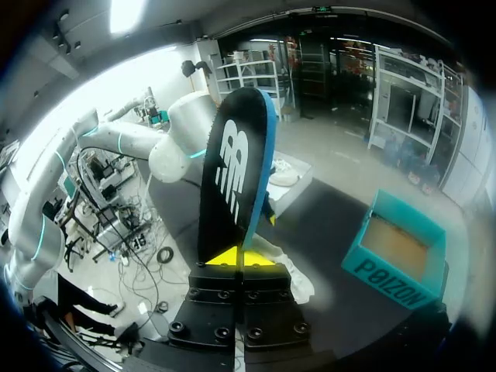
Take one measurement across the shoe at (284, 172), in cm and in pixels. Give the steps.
True size ≈ 11.2 cm
Endpoints: (282, 186), (287, 163)
Size in pixels = √((287 − 282)² + (186 − 163)²) = 24 px
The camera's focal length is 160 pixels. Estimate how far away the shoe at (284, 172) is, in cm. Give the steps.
Depth = focal length × true size ÷ size in pixels = 160 × 11.2 ÷ 24 = 74.7 cm
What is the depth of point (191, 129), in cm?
27.1
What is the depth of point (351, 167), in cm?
200.0
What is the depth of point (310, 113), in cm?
368.1
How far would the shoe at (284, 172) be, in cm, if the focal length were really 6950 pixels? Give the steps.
Depth = focal length × true size ÷ size in pixels = 6950 × 11.2 ÷ 24 = 3243.3 cm
